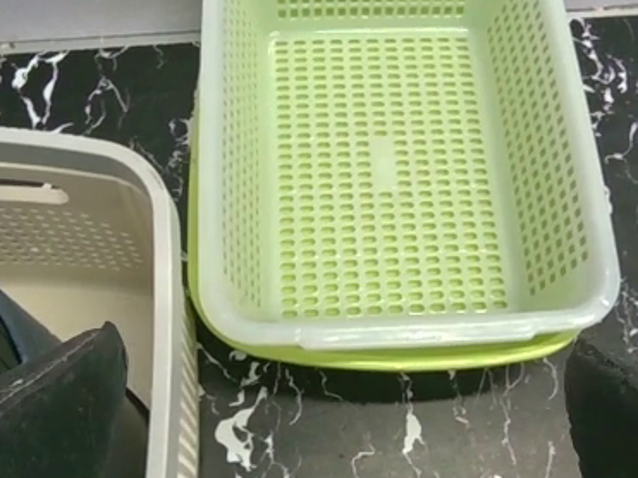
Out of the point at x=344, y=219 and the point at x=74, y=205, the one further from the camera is the point at x=344, y=219.
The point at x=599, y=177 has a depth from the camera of 49.1 centimetres.
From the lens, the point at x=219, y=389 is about 54.0 centimetres away.
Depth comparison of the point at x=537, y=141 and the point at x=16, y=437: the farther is the point at x=537, y=141.
